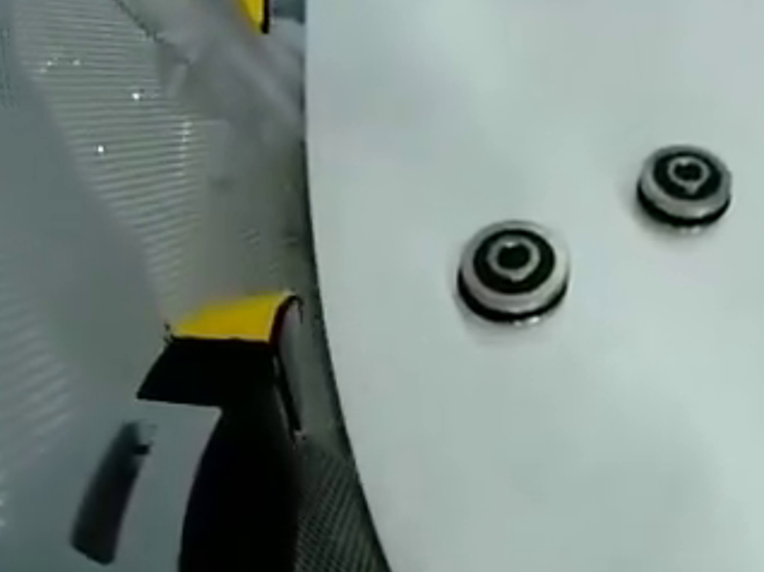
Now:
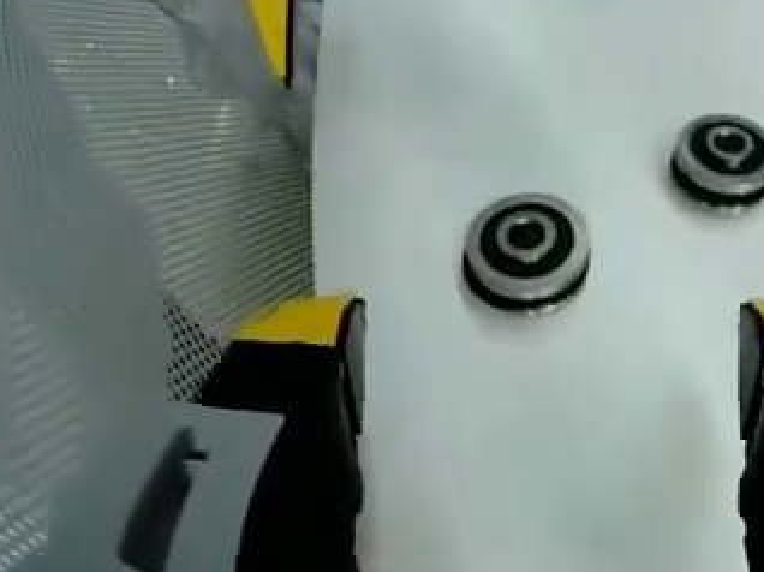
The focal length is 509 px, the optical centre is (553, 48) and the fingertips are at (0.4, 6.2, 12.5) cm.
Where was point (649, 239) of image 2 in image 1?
[619, 259]
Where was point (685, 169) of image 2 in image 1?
[650, 196]
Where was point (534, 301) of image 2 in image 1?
[521, 314]
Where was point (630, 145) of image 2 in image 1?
[598, 171]
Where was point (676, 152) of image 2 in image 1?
[641, 180]
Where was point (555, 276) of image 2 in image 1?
[539, 292]
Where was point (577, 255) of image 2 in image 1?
[558, 274]
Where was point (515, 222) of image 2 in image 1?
[503, 245]
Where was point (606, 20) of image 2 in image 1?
[571, 45]
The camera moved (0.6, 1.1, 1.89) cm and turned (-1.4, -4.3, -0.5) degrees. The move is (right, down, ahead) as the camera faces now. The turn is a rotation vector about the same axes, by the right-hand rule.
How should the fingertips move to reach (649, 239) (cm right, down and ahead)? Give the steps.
In image 1: (619, 259)
Lens distortion: small
Corrected for the turn = (619, 259) rotated by (1.4, 4.3, 0.5) degrees = (656, 248)
Disparity in y = 248 - 239 = 9 px, too small to triangulate
Depth ≈ 17.6 cm
Right of the camera ≈ 3.5 cm
Down from the camera ≈ 7.0 cm
From the fingertips = (right, down, depth) - fingertips = (3.5, 7.0, 17.6) - (0.4, 6.2, 12.5) = (3.1, 0.8, 5.1) cm
Would the fingertips close on that exact spot? no
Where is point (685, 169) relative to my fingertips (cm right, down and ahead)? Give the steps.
In image 1: (650, 196)
Lens distortion: too large to triangulate
Depth ≈ 18.4 cm
Right of the camera ≈ 5.0 cm
Down from the camera ≈ 4.6 cm
From the fingertips = (right, down, depth) - fingertips = (5.0, 4.6, 18.4) - (0.4, 6.2, 12.5) = (4.6, -1.6, 5.9) cm
Would the fingertips close on that exact spot? no
